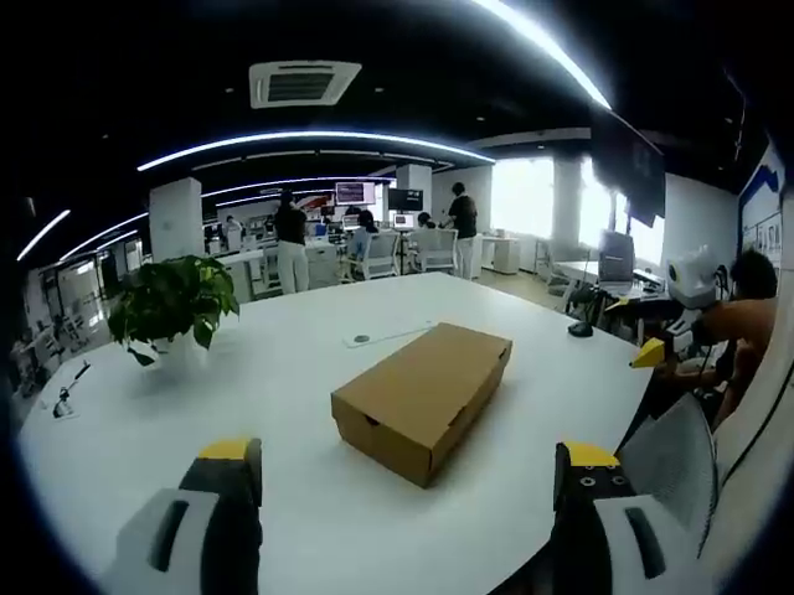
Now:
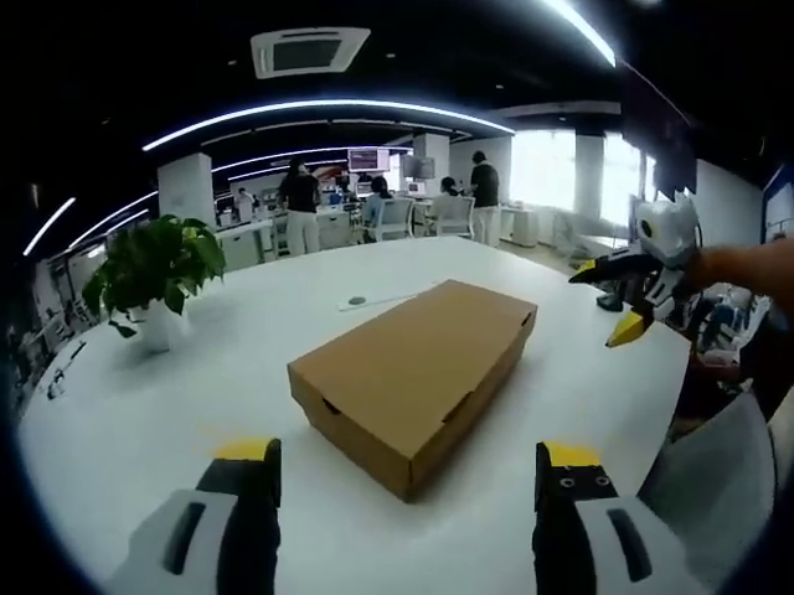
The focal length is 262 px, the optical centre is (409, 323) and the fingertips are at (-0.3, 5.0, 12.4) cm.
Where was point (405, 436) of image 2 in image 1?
[424, 436]
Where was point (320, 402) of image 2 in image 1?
[361, 418]
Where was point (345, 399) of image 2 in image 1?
[381, 415]
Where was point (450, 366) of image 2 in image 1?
[450, 390]
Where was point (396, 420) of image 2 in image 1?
[418, 427]
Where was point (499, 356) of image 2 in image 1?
[483, 380]
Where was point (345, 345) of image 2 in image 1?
[372, 378]
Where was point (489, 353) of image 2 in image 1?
[475, 380]
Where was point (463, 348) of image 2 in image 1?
[457, 378]
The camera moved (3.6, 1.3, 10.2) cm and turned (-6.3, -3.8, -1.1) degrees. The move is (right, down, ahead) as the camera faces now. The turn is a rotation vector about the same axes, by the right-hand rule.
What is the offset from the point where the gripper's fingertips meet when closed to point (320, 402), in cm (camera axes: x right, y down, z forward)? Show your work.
Match in image 1: (361, 418)
Lens distortion: small
With the camera's turn undone = (361, 418) rotated by (6.3, 3.8, 1.1) degrees = (379, 385)
Disparity in x = 379 − 320 = 59 px
Pixels from centre = 379 − 409 = -30 px
Depth = (focal length × move right − pixels from centre × move ahead) / disparity = (262 × 3.6 − (-30) × 10.2) / 59 = (943.2 − (-306)) / 59 = 1249.2 / 59 = 21.2 cm
Right of the camera ≈ -7.7 cm
Down from the camera ≈ 6.9 cm
Offset = (right, down, depth) − fingertips = (-7.7, 6.9, 21.2) − (-0.3, 5.0, 12.4) = (-7.4, 1.9, 8.8) cm
Between the fingers? no
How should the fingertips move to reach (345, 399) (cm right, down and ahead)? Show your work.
Match in image 1: (381, 415)
Lens distortion: small
With the camera's turn undone = (381, 415) rotated by (6.3, 3.8, 1.1) degrees = (398, 383)
Disparity in x = 398 − 345 = 53 px
Pixels from centre = 398 − 409 = -11 px
Depth = (focal length × move right − pixels from centre × move ahead) / disparity = (262 × 3.6 − (-11) × 10.2) / 53 = (943.2 − (-112.2)) / 53 = 1055.4 / 53 = 19.9 cm
Right of the camera ≈ -5.1 cm
Down from the camera ≈ 6.1 cm
Offset = (right, down, depth) − fingertips = (-5.1, 6.1, 19.9) − (-0.3, 5.0, 12.4) = (-4.8, 1.1, 7.5) cm
Between the fingers? no
